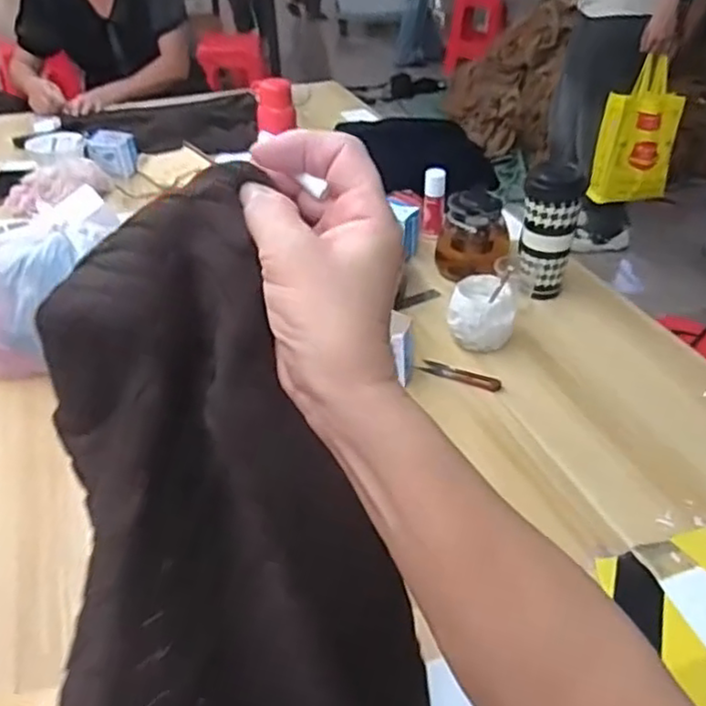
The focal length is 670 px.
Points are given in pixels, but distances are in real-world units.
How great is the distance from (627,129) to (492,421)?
2.05m

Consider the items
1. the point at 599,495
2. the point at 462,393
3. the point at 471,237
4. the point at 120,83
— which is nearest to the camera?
the point at 599,495

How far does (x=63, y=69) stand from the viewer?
7.378 ft

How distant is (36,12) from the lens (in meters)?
2.21

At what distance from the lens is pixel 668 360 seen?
0.92 metres

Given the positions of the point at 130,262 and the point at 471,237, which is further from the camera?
the point at 471,237

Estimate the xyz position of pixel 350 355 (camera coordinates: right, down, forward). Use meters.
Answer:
(0.000, 0.003, 0.268)

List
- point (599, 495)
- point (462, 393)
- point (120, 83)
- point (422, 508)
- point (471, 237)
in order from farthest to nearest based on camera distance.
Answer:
point (120, 83)
point (471, 237)
point (462, 393)
point (599, 495)
point (422, 508)

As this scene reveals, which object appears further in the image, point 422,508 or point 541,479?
point 541,479

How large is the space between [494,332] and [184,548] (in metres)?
0.67

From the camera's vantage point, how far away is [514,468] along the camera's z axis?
75.9 cm

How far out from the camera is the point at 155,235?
29.2cm

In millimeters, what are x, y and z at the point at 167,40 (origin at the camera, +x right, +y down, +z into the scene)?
(-531, -896, 2132)

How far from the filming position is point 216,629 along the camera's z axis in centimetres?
33.6

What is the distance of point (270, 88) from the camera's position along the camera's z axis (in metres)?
1.44

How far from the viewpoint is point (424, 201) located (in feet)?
4.10

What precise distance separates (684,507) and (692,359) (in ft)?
0.90

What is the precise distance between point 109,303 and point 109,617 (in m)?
0.13

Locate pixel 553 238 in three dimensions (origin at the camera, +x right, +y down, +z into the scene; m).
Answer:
(0.313, -0.169, 1.045)

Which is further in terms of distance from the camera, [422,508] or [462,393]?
[462,393]

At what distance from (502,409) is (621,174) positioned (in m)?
2.00

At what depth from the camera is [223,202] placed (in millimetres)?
301

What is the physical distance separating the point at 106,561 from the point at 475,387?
66.9cm
